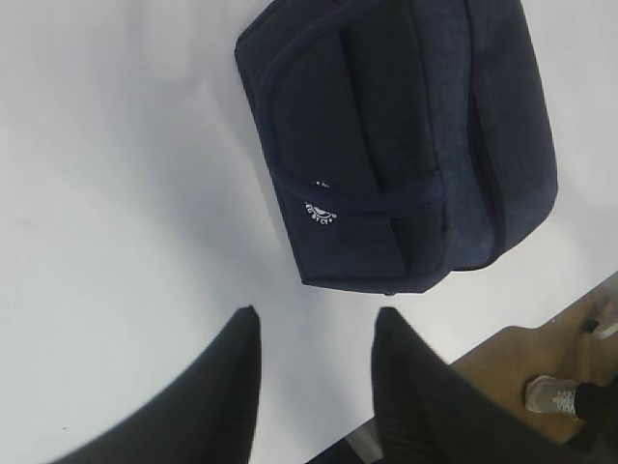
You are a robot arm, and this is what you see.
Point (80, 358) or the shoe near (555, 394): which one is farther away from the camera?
That's the shoe near (555, 394).

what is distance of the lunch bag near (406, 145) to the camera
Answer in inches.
Roughly 11.5 inches from the viewpoint.

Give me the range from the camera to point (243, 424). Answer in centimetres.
I'd say 9.5 centimetres.

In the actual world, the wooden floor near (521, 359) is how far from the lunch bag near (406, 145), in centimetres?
Looks like 166.1 centimetres.

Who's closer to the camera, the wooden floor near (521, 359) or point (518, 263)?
Looks like point (518, 263).

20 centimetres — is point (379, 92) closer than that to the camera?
no

